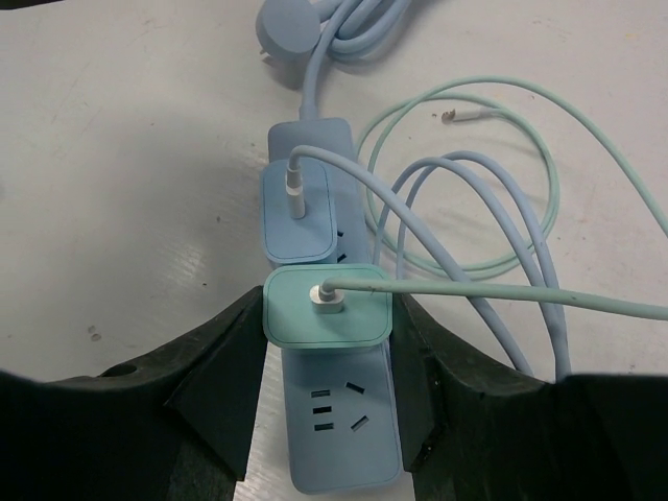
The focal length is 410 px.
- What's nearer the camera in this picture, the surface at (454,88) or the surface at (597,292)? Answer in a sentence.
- Weighing the surface at (454,88) against the surface at (597,292) for camera distance, the nearer is the surface at (597,292).
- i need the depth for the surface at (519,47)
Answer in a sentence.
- The range from the camera to the surface at (519,47) is 0.265 m.
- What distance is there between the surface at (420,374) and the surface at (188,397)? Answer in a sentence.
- From the surface at (420,374) to the surface at (188,397) it is 0.044 m.
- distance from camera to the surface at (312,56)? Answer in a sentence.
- The camera is separated from the surface at (312,56) by 0.243 m.
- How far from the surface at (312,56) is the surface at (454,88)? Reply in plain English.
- Straight-line distance, the surface at (454,88) to the surface at (312,56): 0.089 m.
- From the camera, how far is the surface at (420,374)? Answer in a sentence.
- From the lens, the surface at (420,374) is about 0.082 m away.
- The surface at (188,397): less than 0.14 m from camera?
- yes
